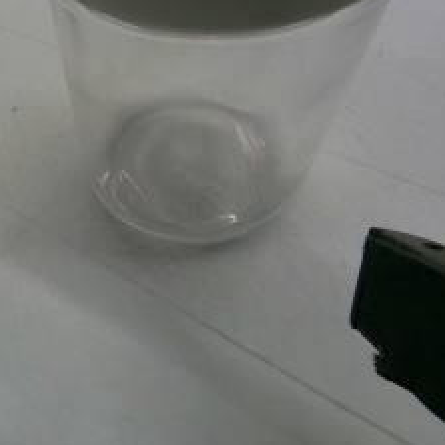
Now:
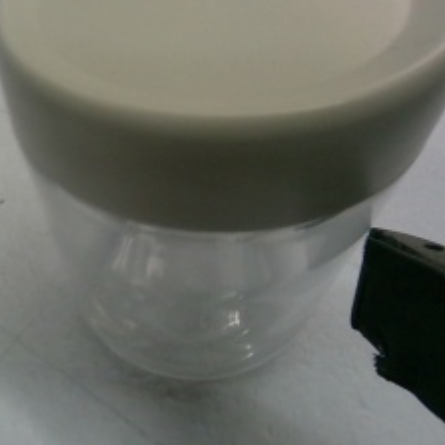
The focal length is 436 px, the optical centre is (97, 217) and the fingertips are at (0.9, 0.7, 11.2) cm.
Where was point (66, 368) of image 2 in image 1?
[79, 243]
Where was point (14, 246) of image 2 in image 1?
[28, 146]
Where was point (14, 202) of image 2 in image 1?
[27, 109]
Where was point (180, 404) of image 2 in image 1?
[183, 269]
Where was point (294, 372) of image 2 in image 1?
[285, 242]
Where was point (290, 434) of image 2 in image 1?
[280, 289]
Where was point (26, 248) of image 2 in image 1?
[40, 148]
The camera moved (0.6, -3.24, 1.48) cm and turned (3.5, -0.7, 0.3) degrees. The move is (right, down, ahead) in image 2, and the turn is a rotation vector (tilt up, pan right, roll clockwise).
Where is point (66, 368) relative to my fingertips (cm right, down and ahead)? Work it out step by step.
Match in image 1: (79, 243)
Lens distortion: small
Corrected for the turn = (79, 243) rotated by (-3.5, 0.7, -0.3) degrees = (84, 270)
Parallax in y = 270 - 368 = -98 px
Pixels from centre = 270 - 217 = 53 px
Depth = (focal length * move down - pixels from centre * move ahead) / parallax = (436 * (-3.24) - 53 * 1.48) / (-98) = (-1412.64 - 78.44) / (-98) = -1491.08 / (-98) = 15.2 cm
Right of the camera = (x - centre x) * depth / focal length = (66 - 97) * 15.2 / 436 = -1.1 cm
Down from the camera = (y - centre y) * depth / focal length = (368 - 217) * 15.2 / 436 = 5.3 cm
From the fingertips = (right, down, depth) - fingertips = (-1.1, 5.3, 15.2) - (0.9, 0.7, 11.2) = (-2.0, 4.6, 4.0) cm
Between the fingers? no
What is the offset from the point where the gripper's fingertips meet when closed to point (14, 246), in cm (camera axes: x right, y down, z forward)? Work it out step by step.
Match in image 1: (28, 146)
Lens distortion: small
Corrected for the turn = (28, 146) rotated by (-3.5, 0.7, -0.3) degrees = (34, 174)
Parallax in y = 174 - 246 = -72 px
Pixels from centre = 174 - 217 = -43 px
Depth = (focal length * move down - pixels from centre * move ahead) / parallax = (436 * (-3.24) - (-43) * 1.48) / (-72) = (-1412.64 - (-63.64)) / (-72) = -1349 / (-72) = 18.7 cm
Right of the camera = (x - centre x) * depth / focal length = (14 - 97) * 18.7 / 436 = -3.6 cm
Down from the camera = (y - centre y) * depth / focal length = (246 - 217) * 18.7 / 436 = 1.2 cm
From the fingertips = (right, down, depth) - fingertips = (-3.6, 1.2, 18.7) - (0.9, 0.7, 11.2) = (-4.5, 0.5, 7.5) cm
Between the fingers? no
